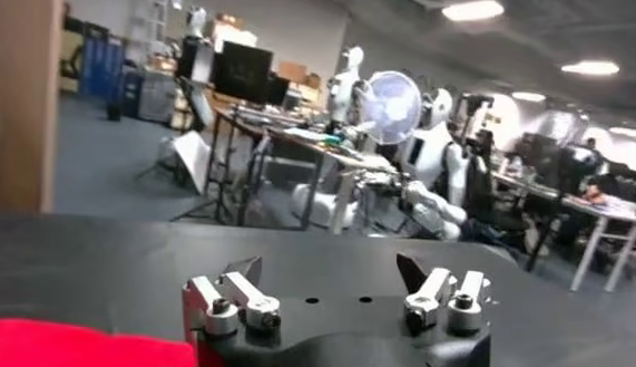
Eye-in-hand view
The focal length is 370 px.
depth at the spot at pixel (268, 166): 4.10 m
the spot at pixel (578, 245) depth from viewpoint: 3.90 m
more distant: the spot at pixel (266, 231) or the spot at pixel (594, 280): the spot at pixel (594, 280)
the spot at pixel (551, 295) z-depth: 0.74 m
